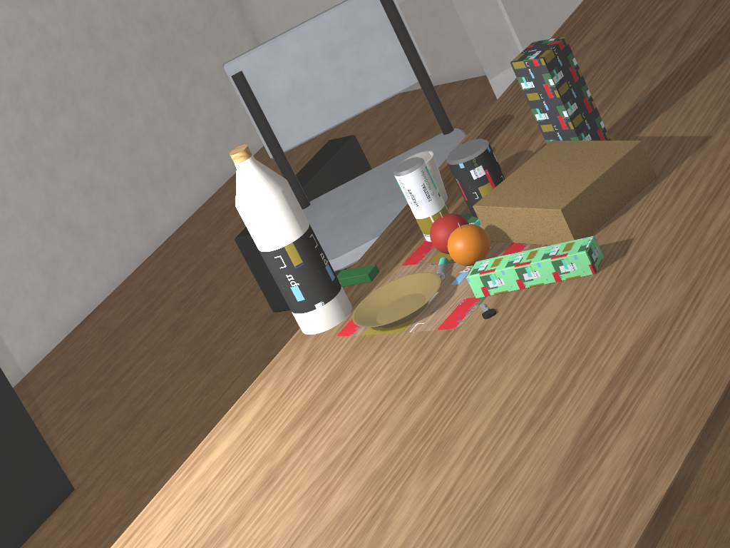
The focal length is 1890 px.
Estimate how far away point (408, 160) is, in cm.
301.5
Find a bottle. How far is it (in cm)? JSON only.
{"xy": [288, 245], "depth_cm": 286.9}
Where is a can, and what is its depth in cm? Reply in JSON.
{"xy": [475, 170], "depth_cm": 298.9}
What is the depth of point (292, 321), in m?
5.090
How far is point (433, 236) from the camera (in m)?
2.944
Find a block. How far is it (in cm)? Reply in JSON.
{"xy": [358, 275], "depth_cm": 301.9}
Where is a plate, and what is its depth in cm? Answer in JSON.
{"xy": [397, 301], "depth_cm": 289.3}
